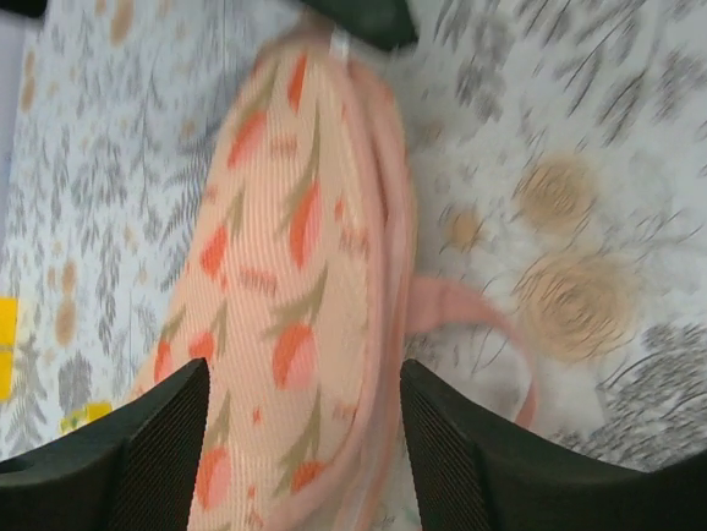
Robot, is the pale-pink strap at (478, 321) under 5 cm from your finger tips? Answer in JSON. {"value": false}
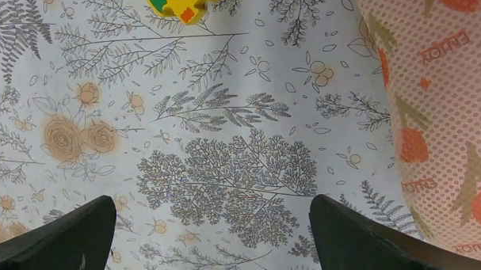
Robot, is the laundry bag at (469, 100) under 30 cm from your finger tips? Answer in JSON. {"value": true}
